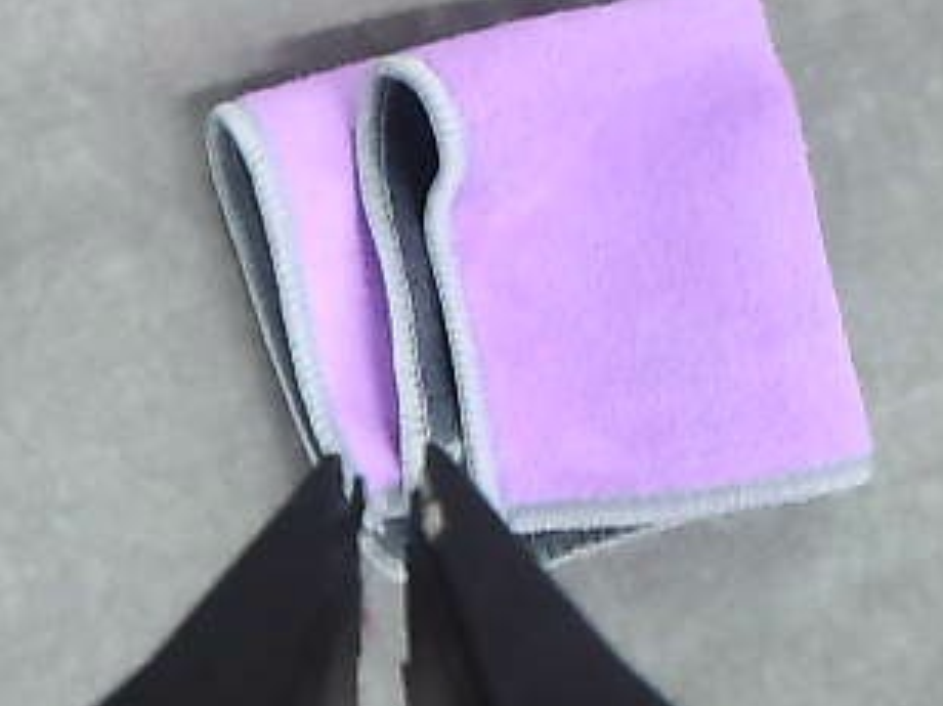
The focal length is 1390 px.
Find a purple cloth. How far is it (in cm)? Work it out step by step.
Position in the image: (529, 240)
Edges: (474, 36), (619, 525)
Size in the image = √((619 − 474)² + (525 − 36)²) = 510 px
True size ≈ 11.7 cm
Distance = focal length × true size / size in the image = 1390 × 11.7 / 510 = 31.9 cm
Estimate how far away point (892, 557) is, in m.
0.35
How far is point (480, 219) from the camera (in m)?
0.32
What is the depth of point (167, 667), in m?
0.09
